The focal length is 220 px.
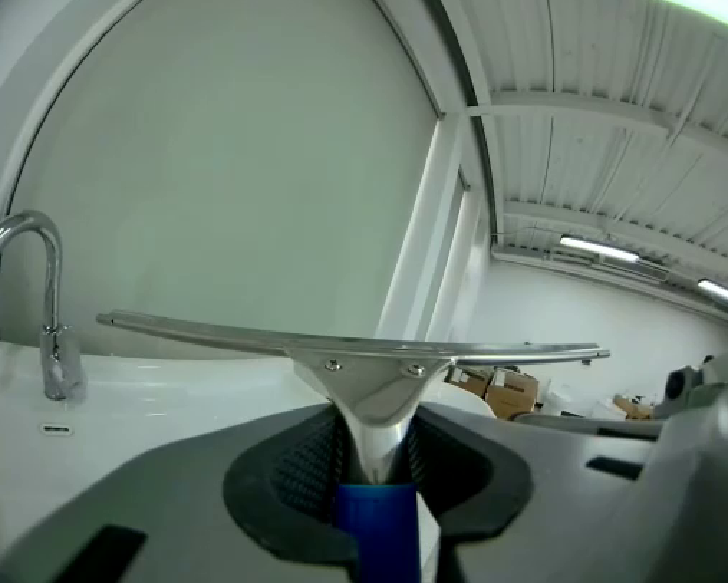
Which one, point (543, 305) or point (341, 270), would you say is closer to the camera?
point (341, 270)

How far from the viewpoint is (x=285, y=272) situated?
0.744m

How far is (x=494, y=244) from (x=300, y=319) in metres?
4.146

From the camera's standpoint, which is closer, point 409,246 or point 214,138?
point 214,138

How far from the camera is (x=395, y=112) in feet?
3.212

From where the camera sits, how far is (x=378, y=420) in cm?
7.5

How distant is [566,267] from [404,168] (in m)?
3.818

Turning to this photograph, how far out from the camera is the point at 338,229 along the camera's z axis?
2.946 ft

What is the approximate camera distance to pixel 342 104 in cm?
71.9

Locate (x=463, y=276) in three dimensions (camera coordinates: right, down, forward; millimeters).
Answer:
(1042, -162, 2157)

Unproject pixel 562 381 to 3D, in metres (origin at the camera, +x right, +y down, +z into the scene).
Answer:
(3.557, 1.616, 2.882)

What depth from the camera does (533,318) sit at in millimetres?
3404

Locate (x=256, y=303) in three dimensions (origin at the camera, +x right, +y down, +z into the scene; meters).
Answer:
(-0.357, 0.040, 0.681)

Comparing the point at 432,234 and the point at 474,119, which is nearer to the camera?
the point at 432,234

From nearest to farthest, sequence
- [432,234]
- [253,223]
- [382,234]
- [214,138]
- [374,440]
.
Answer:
[374,440] < [214,138] < [253,223] < [382,234] < [432,234]

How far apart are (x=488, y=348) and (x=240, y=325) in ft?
2.353

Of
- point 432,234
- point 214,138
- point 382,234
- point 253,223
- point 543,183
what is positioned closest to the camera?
point 214,138

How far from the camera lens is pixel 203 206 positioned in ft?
1.578

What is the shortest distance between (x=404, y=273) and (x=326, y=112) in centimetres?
96.3

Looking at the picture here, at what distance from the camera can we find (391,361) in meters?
0.104

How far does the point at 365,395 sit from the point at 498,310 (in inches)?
177.17

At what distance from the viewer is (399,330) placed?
1.318m

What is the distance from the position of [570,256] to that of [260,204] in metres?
4.691
